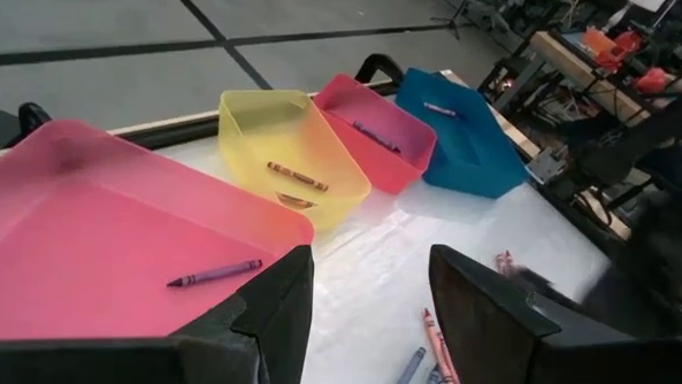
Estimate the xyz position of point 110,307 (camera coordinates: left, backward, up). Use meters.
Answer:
(0.196, -0.310, -0.098)

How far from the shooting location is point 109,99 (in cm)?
163.3

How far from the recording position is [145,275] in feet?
1.12

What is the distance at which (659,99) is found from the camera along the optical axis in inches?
79.29

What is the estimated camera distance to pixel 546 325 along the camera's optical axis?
60 millimetres

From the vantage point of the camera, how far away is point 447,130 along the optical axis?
81.1 cm

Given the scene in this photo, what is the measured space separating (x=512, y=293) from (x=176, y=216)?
1.261 ft

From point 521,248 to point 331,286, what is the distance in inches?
15.56

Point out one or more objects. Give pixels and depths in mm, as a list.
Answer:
- pink tray (69, 229): 336 mm

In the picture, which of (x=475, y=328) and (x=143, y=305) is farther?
(x=143, y=305)

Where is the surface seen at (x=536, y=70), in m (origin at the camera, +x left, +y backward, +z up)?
(-1.242, -2.375, 0.770)

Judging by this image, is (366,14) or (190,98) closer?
(190,98)

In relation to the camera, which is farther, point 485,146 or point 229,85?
point 229,85

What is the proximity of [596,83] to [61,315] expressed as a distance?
2546mm

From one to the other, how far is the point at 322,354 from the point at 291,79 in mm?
2146

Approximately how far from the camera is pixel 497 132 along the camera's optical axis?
769 millimetres

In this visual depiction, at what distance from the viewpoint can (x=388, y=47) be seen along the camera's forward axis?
132.08 inches

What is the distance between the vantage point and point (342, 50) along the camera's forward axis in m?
2.90
